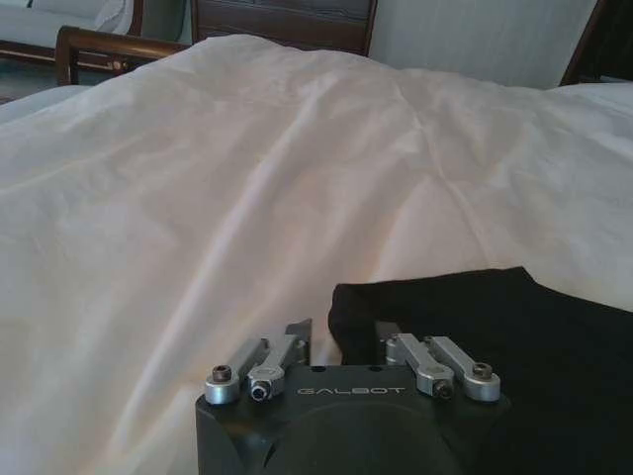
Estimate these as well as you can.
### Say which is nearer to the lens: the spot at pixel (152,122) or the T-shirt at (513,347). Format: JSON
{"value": "T-shirt at (513,347)"}

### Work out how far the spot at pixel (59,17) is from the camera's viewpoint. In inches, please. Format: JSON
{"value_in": 102.8}

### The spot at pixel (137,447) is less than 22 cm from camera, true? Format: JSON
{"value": true}

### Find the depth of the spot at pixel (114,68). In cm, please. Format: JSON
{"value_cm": 230.1}

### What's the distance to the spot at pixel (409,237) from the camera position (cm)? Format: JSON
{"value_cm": 31.4}

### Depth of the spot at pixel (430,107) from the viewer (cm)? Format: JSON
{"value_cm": 72.4}

